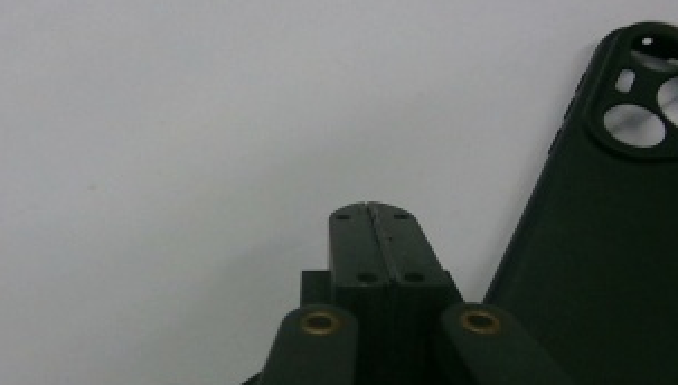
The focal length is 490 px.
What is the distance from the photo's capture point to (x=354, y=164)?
0.537 feet

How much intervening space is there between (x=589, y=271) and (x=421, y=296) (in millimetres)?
76

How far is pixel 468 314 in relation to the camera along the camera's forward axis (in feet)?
0.236

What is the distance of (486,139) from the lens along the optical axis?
0.546 ft

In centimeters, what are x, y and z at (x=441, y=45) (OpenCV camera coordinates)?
(4.0, -5.7, 19.3)

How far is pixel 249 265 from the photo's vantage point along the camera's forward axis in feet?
0.475

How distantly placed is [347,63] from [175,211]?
8.6 centimetres

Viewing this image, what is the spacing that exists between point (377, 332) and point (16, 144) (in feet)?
0.539

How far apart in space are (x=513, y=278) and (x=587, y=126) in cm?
5.8

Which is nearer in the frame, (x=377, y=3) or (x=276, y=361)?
(x=276, y=361)

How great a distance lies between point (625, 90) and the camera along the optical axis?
0.169 meters

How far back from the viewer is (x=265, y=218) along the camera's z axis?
6.04 inches

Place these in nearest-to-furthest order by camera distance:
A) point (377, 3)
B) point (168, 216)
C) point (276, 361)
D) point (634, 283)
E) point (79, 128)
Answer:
point (276, 361) → point (634, 283) → point (168, 216) → point (79, 128) → point (377, 3)

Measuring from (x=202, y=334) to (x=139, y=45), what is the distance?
130 millimetres

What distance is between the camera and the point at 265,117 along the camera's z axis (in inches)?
6.96

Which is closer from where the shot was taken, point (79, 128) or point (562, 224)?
point (562, 224)

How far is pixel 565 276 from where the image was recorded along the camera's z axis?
0.130m

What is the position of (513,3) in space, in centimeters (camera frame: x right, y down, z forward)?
(7.2, -7.8, 20.5)

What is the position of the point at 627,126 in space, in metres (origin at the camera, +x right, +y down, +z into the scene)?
(0.097, -0.022, 0.166)

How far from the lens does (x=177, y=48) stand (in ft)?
0.657

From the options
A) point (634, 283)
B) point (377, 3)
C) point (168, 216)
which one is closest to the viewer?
point (634, 283)

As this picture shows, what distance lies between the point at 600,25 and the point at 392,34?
0.268 ft

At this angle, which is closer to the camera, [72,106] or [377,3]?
[72,106]
